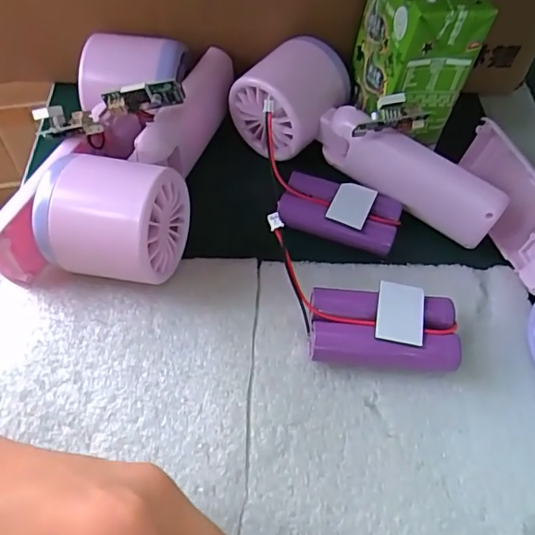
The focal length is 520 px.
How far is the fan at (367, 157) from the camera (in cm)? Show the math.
Edges: (256, 64), (475, 247)
Actual span ≈ 16.3 cm
Span in pixels = √((475 - 256)² + (247 - 64)²) = 285 px
Depth = focal length · actual span / span in pixels = 520 · 16.3 / 285 = 29.7 cm
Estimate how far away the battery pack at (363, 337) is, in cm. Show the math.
Edges: (311, 323), (458, 336)
Actual span ≈ 6.9 cm
Span in pixels = √((458 - 311)² + (336 - 323)²) = 148 px
Depth = focal length · actual span / span in pixels = 520 · 6.9 / 148 = 24.2 cm
